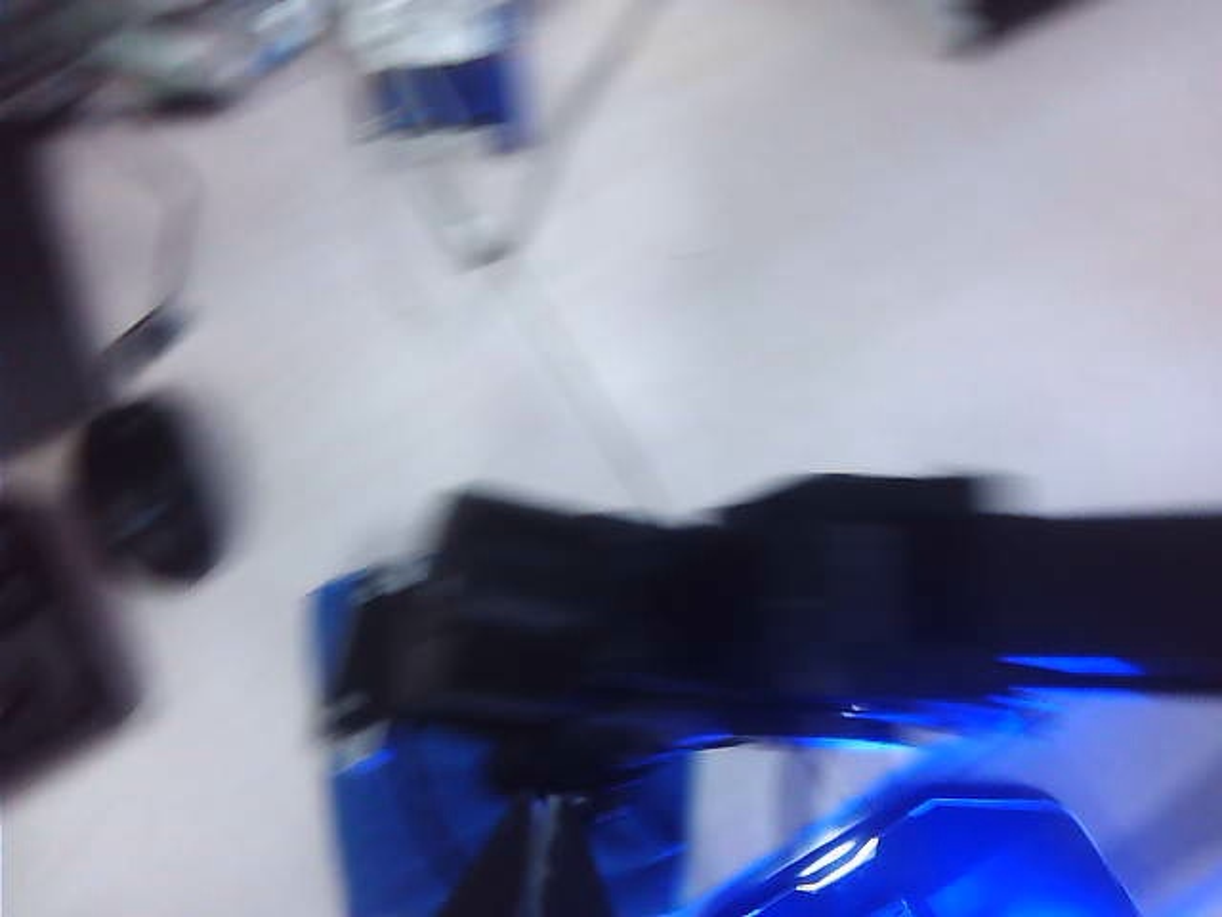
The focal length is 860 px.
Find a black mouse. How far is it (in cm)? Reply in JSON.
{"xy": [153, 488], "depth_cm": 43.7}
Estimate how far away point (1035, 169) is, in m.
0.529
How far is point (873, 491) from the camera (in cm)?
20.6
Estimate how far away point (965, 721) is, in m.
0.184
